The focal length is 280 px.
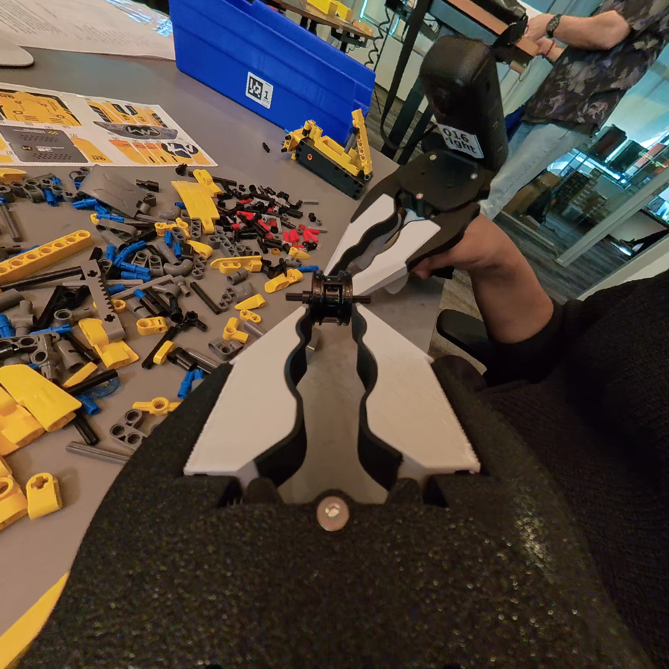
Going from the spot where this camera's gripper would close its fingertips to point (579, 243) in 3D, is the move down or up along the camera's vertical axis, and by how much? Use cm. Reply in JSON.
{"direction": "up", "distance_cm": 102.7}

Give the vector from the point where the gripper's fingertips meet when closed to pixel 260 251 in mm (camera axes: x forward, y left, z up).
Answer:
(107, 68, 62)

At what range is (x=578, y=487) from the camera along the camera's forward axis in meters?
0.194

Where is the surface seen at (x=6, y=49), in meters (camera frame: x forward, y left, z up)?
(0.284, 0.332, 0.288)

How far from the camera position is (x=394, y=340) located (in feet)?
0.346

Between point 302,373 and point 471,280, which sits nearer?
point 302,373

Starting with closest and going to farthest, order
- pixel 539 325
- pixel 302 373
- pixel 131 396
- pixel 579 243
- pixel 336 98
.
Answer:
pixel 302 373 → pixel 131 396 → pixel 539 325 → pixel 336 98 → pixel 579 243

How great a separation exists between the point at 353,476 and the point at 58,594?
0.425ft

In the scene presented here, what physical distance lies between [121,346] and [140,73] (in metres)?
0.442

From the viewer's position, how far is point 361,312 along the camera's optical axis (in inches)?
4.89

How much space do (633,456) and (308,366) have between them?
228 millimetres

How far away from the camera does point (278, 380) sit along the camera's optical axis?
8.7 centimetres

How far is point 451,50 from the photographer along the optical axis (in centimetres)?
16.8

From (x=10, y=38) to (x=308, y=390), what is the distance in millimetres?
504

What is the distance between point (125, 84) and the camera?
34.3 centimetres

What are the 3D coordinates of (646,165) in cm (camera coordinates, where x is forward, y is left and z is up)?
(360.4, -401.1, 216.8)

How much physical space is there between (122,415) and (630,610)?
27.5 centimetres

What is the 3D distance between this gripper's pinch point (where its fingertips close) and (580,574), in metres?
0.126

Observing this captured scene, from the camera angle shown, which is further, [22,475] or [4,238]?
[4,238]

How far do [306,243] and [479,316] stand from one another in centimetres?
185.4

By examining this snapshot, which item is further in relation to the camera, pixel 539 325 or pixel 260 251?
pixel 539 325

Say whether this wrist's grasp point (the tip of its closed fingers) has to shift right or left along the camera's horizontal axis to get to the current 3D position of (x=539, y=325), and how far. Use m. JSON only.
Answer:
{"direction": "right", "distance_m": 0.259}

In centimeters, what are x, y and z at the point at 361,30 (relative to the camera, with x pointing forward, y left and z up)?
(346.4, -33.3, 375.3)

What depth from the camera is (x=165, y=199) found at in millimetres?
250

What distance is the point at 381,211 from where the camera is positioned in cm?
25.1

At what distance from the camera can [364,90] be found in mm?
547

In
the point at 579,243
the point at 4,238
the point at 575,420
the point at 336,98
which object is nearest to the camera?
the point at 4,238
